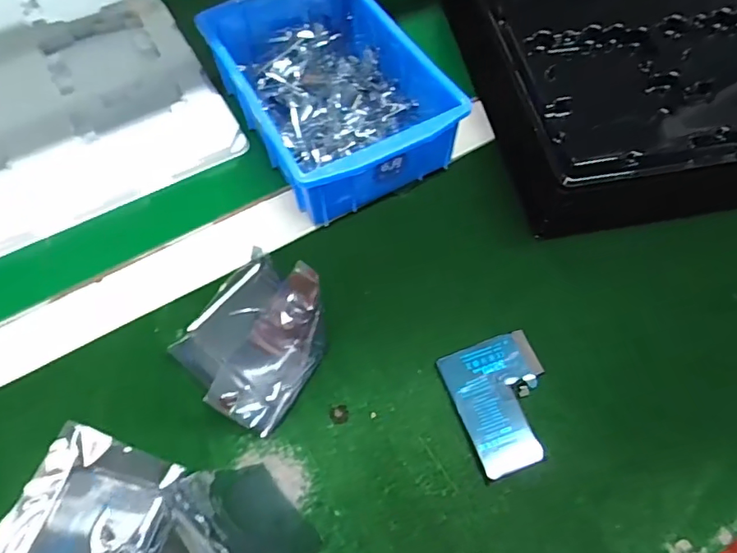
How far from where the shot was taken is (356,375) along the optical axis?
0.33 m

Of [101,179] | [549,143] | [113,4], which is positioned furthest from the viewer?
[113,4]

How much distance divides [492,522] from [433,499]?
34 millimetres

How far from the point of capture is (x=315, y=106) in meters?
0.40

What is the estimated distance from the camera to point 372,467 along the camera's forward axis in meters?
0.30

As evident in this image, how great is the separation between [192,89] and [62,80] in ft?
0.39

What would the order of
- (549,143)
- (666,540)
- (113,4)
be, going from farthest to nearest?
1. (113,4)
2. (549,143)
3. (666,540)

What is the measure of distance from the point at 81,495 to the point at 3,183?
0.25 m

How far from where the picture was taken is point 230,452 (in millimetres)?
308

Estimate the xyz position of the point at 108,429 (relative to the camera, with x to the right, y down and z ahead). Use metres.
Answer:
(-0.153, 0.090, 0.314)

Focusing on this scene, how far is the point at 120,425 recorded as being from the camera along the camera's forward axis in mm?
316

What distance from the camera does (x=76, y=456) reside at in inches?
11.99

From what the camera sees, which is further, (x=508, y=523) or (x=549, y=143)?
(x=549, y=143)

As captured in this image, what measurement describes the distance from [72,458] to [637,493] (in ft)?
1.05

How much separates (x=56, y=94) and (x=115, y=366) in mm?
257

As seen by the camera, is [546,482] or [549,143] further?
[549,143]

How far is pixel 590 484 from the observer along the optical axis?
294 millimetres

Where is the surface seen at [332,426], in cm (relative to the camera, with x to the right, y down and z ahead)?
(-2.1, 8.9, 31.4)

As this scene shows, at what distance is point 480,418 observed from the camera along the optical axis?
311 mm

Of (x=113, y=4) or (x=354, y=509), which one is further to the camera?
(x=113, y=4)

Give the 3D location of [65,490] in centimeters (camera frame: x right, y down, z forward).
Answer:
(-16.8, 11.9, 29.7)

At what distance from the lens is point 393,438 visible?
0.31 m

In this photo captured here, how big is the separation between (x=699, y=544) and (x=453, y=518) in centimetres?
13.3
